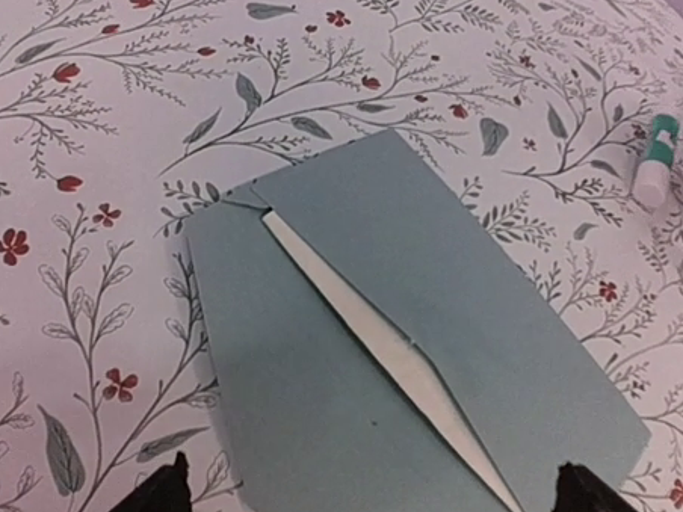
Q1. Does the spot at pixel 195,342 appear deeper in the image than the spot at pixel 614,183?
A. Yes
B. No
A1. B.

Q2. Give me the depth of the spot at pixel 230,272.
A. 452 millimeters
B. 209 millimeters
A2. B.

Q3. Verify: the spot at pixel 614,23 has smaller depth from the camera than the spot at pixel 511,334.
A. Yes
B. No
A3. B.

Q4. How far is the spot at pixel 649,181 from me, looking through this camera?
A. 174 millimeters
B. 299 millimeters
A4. B.

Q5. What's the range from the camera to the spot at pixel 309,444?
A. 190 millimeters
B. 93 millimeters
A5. A.

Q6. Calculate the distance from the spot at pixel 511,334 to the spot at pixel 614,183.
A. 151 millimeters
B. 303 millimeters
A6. A.

